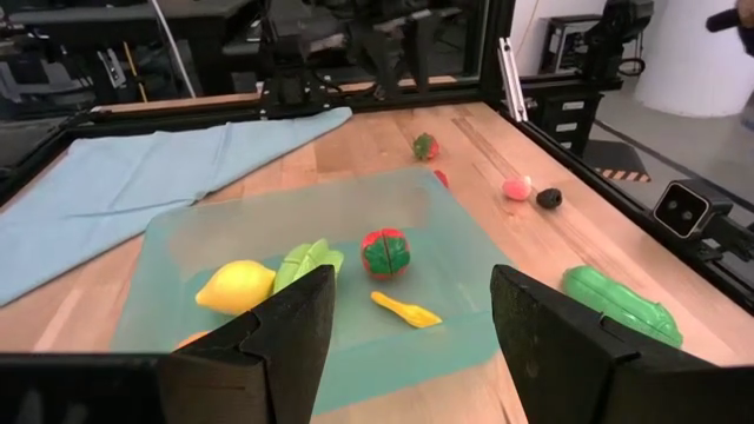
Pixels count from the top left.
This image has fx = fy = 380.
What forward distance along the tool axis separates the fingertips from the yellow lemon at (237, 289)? The yellow lemon at (237, 289): 16.0 cm.
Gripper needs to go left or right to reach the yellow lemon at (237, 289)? Looks like left.
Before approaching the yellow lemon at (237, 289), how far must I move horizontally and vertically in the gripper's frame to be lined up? Go 12.1 cm left and 9.8 cm down.
